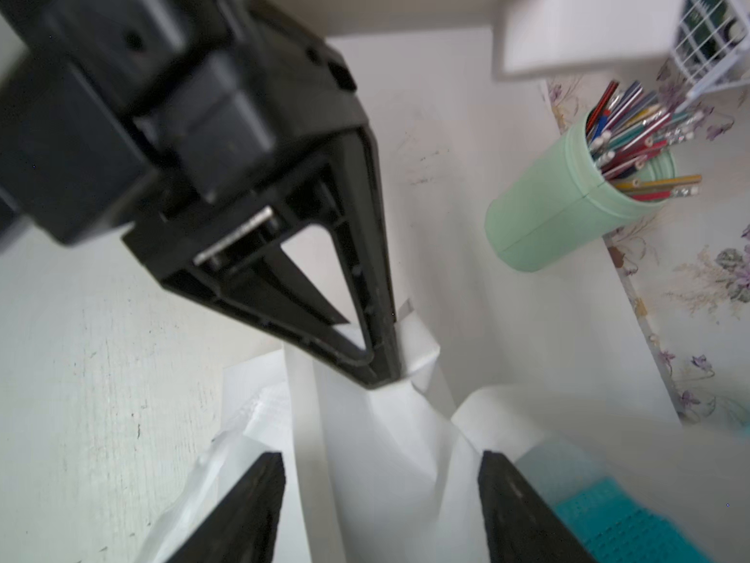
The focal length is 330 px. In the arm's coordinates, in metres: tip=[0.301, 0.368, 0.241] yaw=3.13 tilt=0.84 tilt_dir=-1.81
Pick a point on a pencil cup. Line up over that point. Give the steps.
Pencil cup: pixel (562, 206)
Where the gripper would land: (316, 429)
Error right in the image ≈ 0.211 m
Error up in the image ≈ 0.190 m
Image right, in the arm's axes = (cos(yaw), sin(yaw)) = (cos(3.13), sin(3.13)) = (-1.000, 0.012)
Image up, in the arm's axes = (-sin(yaw), cos(yaw)) = (-0.012, -1.000)
Move = error right × image right + error up × image up = 0.211 × (-1.000, 0.012) + 0.190 × (-0.012, -1.000) = (-0.213, -0.187) m
Goal = tip + move = (0.301, 0.368) + (-0.213, -0.187) = (0.088, 0.181) m
Length of the move = √((-0.213)² + (-0.187)²) = 0.283 m
Lined up before moving (within 0.02 m)? 0.283 ≥ 0.02, so no
